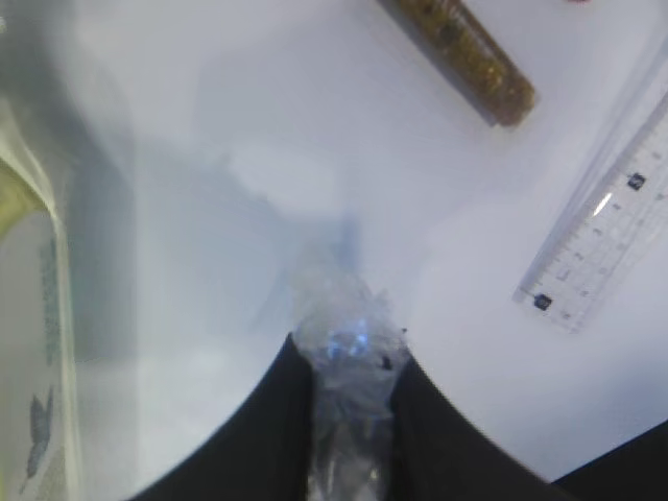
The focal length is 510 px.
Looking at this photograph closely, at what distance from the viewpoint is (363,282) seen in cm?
17.1

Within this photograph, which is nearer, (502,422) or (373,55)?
(373,55)

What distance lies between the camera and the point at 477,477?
0.066 metres

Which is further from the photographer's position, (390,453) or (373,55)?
(373,55)

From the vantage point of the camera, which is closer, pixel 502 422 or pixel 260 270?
pixel 260 270

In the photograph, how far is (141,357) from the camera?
6.49 inches

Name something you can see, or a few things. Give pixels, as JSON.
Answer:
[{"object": "crumpled clear plastic sheet", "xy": [344, 313]}]

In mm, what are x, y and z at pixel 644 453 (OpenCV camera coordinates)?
(124, 88, 206)

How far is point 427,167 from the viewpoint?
0.166 metres

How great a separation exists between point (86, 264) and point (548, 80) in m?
0.155

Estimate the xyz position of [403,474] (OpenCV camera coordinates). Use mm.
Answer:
(11, 37, 80)

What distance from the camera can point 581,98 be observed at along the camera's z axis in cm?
16.8

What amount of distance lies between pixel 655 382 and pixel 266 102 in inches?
7.06

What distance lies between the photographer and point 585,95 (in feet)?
0.551

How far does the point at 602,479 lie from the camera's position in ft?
0.676

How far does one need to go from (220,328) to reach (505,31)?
0.424ft

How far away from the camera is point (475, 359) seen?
185 millimetres

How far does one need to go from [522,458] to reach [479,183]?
10.9cm
